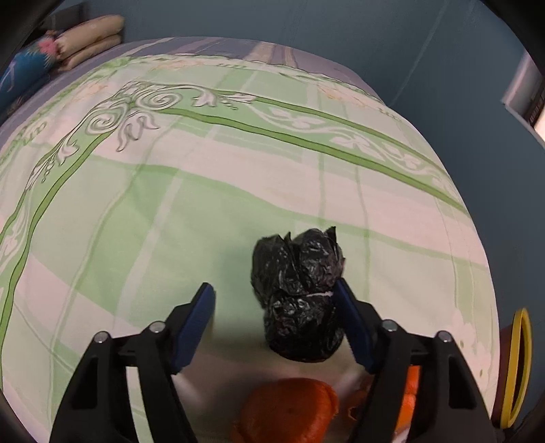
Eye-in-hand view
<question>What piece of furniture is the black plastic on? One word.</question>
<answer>Bed</answer>
<question>For this image, determine the depth of the spot at pixel (155, 196). Give it in metres. No need to be exact.</question>
<answer>0.14 meters</answer>
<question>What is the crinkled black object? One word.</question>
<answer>Bag</answer>
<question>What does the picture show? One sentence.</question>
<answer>A robot gripper with black jaws reaches over a bed with a green and white patterned cover, where a crumpled black plastic bag and shiny orange objects lie.</answer>
<question>Determine whether the spot at pixel (300, 134) or the green-patterned bed at (204, 211) is closer to the camera.</question>
<answer>The green-patterned bed at (204, 211)</answer>
<question>Estimate depth: the crinkled black bag at (300, 300). Give it in metres. No need to be exact.</question>
<answer>0.10 meters</answer>
